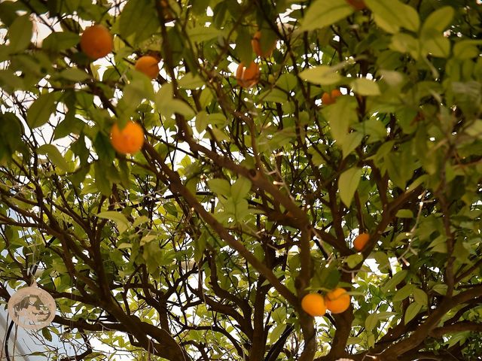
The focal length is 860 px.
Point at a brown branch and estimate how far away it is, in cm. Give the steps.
Position in the image: (220, 227)
Edge pixels: (144, 146), (298, 307)
Apparent span = sqrt((298 - 144)^2 + (307 - 146)^2) = 223 px
Physical span ≈ 49.3 cm
Depth = focal length * physical span / apparent span = 860 * 49.3 / 223 = 190.1 cm
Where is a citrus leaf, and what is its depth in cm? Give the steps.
Position in the image: (321, 75)
Edge pixels: (299, 74), (341, 77)
Apparent span = sqrt((341 - 299)^2 + (77 - 74)^2) = 42 px
Physical span ≈ 7.2 cm
Depth = focal length * physical span / apparent span = 860 * 7.2 / 42 = 147.4 cm
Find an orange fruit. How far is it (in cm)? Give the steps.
Position in the image: (96, 41)
Edge pixels: (95, 59), (96, 25)
Apparent span = sqrt((96 - 95)^2 + (59 - 25)^2) = 34 px
Physical span ≈ 6.8 cm
Depth = focal length * physical span / apparent span = 860 * 6.8 / 34 = 172.0 cm
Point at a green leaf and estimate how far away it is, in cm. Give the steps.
Position in the image: (341, 117)
Edge pixels: (338, 145), (346, 96)
Apparent span = sqrt((346 - 338)^2 + (145 - 96)^2) = 50 px
Physical span ≈ 9.3 cm
Depth = focal length * physical span / apparent span = 860 * 9.3 / 50 = 160.0 cm
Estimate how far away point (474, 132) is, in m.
1.50
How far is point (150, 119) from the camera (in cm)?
258.2
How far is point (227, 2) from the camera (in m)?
1.78
